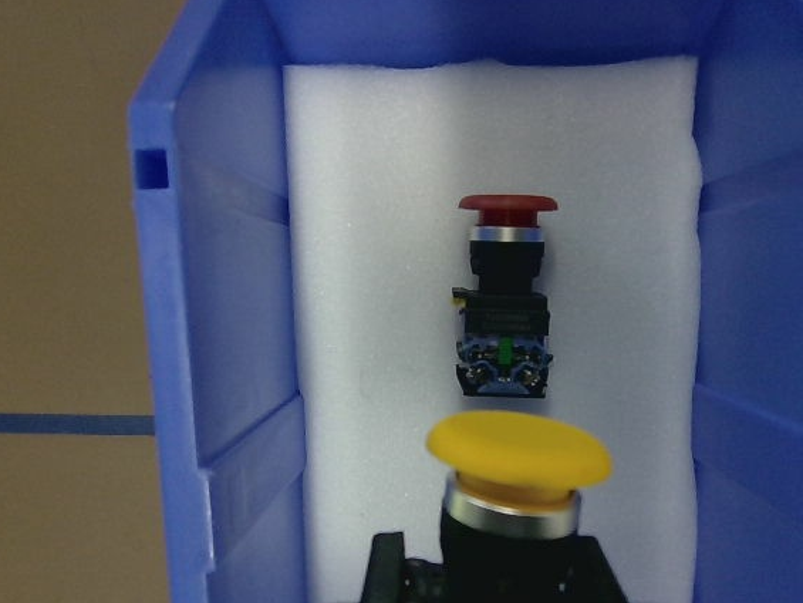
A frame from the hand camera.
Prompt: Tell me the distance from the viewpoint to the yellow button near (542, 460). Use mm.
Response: about 145 millimetres

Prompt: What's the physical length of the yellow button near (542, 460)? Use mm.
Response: about 43 millimetres

